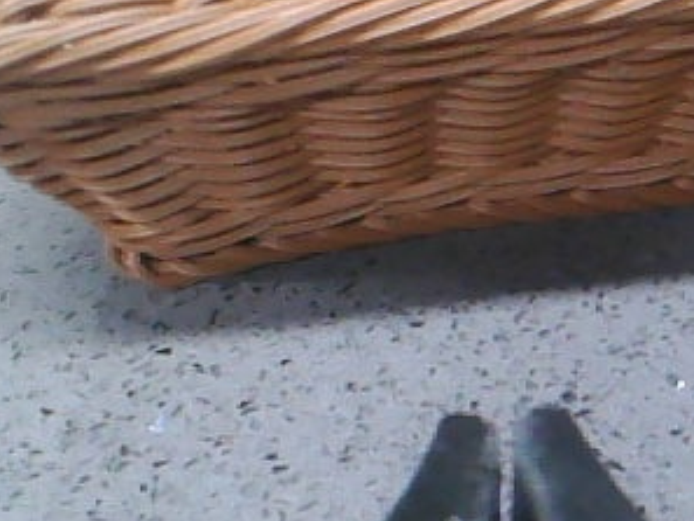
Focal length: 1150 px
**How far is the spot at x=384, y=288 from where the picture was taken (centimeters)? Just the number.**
22.2

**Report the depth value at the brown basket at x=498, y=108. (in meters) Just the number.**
0.186

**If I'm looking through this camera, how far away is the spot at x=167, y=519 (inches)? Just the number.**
7.3

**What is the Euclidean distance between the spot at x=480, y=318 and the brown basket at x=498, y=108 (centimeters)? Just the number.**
4.4

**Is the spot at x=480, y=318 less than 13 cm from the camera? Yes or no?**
No

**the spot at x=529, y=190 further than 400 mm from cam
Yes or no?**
No

